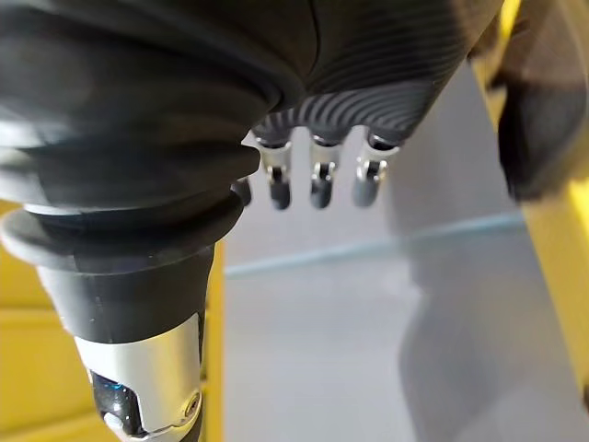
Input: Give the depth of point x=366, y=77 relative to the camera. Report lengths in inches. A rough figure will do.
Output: It's about 3 in away.
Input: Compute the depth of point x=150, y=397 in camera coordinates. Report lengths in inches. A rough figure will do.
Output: Depth: 3 in.
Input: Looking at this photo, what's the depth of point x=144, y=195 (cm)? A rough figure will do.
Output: 5 cm.
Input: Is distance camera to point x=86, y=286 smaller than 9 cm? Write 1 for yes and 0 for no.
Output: 1
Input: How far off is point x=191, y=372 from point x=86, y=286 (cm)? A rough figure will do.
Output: 5 cm
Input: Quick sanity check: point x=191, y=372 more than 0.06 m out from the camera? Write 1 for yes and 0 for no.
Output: 1
